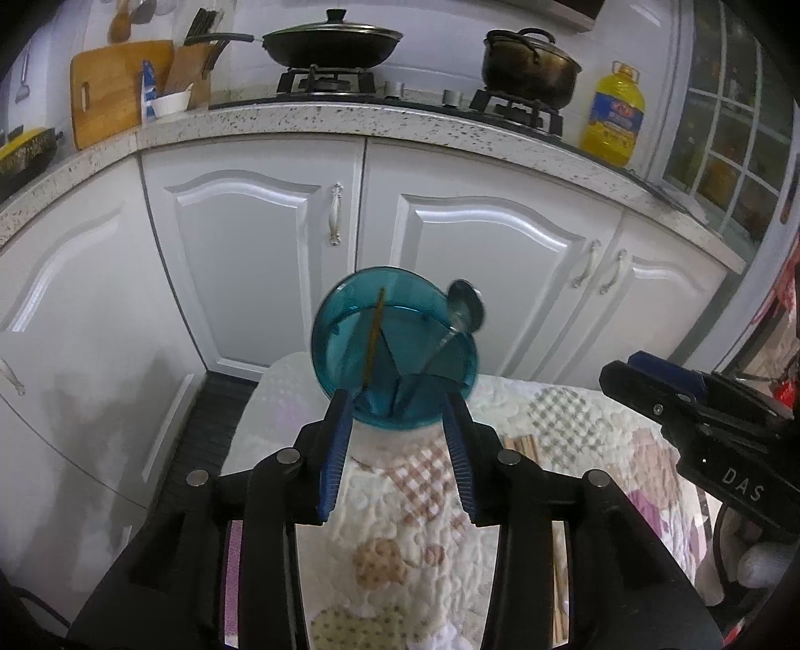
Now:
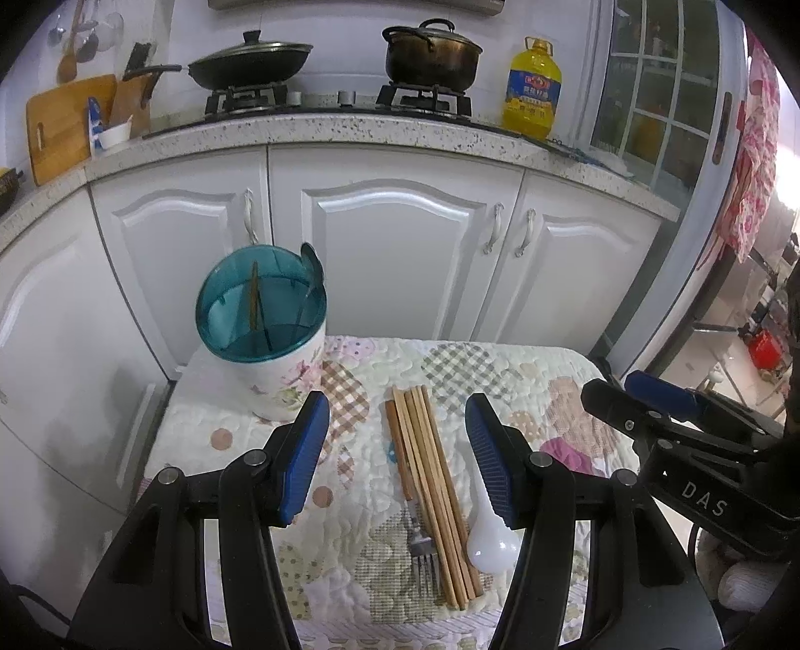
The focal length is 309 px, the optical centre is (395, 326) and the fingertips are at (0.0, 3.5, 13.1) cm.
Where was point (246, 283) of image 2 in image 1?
[366, 310]
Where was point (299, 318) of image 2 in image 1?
[431, 363]
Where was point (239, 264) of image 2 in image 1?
[361, 288]
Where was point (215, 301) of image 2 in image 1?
[332, 330]
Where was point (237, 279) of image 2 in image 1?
[356, 305]
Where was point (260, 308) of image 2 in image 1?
[380, 341]
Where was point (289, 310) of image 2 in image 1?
[416, 349]
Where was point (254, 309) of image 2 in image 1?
[373, 343]
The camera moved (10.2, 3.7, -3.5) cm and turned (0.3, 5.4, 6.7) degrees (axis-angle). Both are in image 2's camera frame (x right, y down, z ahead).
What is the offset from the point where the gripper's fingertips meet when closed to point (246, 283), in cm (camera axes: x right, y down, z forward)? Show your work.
Same point in image 1: (366, 310)
Lens distortion: too large to triangulate
Estimated depth ≈ 28.5 cm
Right of the camera ≈ -15.1 cm
Down from the camera ≈ -4.4 cm
From the fingertips = (right, down, depth) − fingertips = (-15.1, -4.4, 28.5) − (0.0, 3.5, 13.1) = (-15.1, -7.9, 15.4) cm
Between the fingers? no
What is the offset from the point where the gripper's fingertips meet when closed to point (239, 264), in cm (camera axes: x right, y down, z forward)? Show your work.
Same point in image 1: (361, 288)
Lens distortion: too large to triangulate
Estimated depth ≈ 27.3 cm
Right of the camera ≈ -15.5 cm
Down from the camera ≈ -6.1 cm
From the fingertips = (right, down, depth) − fingertips = (-15.5, -6.1, 27.3) − (0.0, 3.5, 13.1) = (-15.5, -9.6, 14.2) cm
Between the fingers? no
